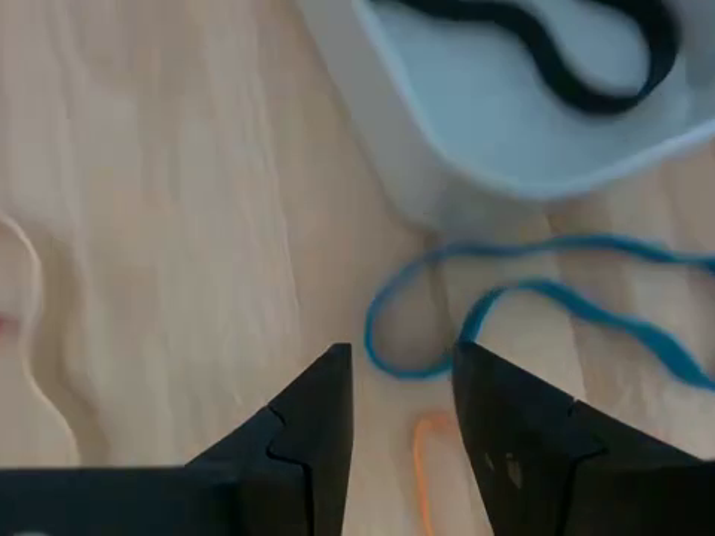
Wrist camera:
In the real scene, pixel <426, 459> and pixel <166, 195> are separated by 0.125 meters, point to point.
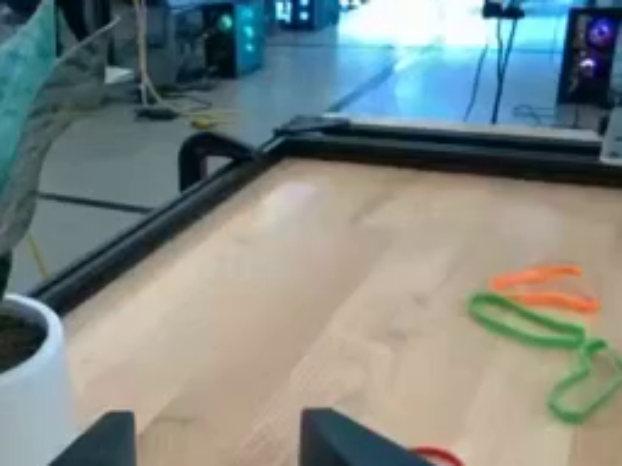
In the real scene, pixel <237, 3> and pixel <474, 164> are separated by 4.134 meters, point to point.
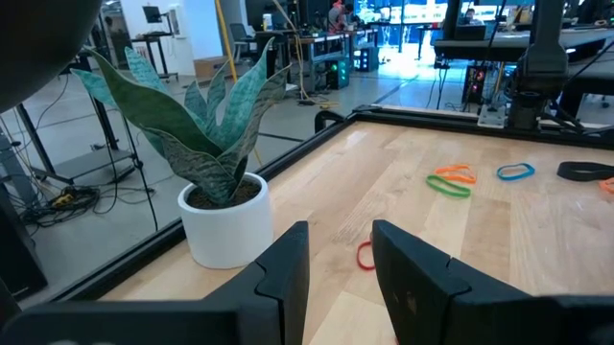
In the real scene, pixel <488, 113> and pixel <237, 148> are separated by 0.663 meters, point to point.
